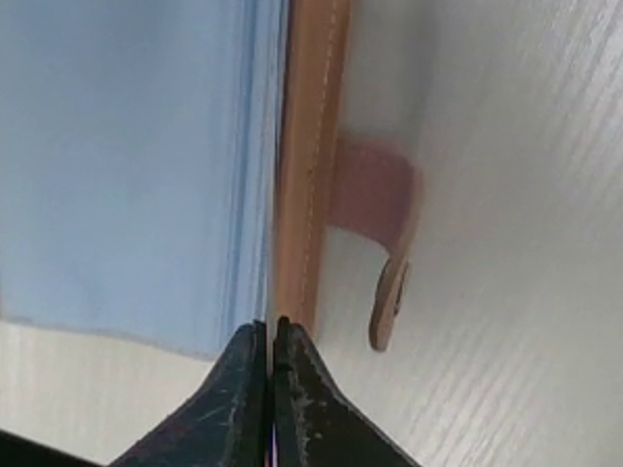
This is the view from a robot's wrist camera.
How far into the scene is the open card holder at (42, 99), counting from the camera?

0.171 m.

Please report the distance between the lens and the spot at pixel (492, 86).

0.157 m.

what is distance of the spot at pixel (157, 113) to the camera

0.168 m.

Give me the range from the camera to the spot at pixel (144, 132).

0.171 m.

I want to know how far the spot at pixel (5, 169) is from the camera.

0.181 m.

